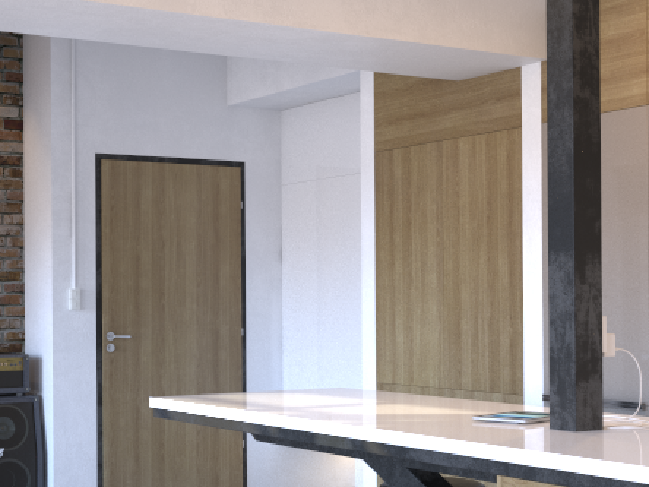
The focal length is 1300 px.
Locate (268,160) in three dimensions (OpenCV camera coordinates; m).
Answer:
(-0.36, -0.53, 8.34)

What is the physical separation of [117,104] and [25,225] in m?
0.94

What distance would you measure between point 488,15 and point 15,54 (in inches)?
145

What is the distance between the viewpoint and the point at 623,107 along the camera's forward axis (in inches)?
201

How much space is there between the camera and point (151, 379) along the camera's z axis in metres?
7.83

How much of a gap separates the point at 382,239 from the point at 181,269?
1.90 metres

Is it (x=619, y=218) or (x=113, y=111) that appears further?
(x=113, y=111)

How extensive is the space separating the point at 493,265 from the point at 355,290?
1976 mm

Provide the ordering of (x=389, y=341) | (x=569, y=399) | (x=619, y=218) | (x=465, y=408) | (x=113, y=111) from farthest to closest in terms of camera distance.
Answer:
(x=113, y=111) > (x=389, y=341) > (x=619, y=218) > (x=465, y=408) > (x=569, y=399)

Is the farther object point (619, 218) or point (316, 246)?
point (316, 246)

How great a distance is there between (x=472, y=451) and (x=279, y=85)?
4.83 m

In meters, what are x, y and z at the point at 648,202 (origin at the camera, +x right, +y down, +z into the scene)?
(1.25, -0.16, 4.99)

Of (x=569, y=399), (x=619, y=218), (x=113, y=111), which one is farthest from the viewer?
(x=113, y=111)

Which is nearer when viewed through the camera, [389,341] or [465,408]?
[465,408]

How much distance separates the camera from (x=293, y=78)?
753 cm

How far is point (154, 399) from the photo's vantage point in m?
4.58

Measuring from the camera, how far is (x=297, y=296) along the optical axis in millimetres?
8194

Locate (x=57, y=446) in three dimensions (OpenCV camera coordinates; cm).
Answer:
(-155, 118, 750)

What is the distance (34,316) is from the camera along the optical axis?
7.77 meters

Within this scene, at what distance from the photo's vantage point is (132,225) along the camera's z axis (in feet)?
25.6

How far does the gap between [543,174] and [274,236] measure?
312cm

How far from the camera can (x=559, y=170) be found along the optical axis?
3372 mm

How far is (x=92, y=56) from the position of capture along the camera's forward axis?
7728mm
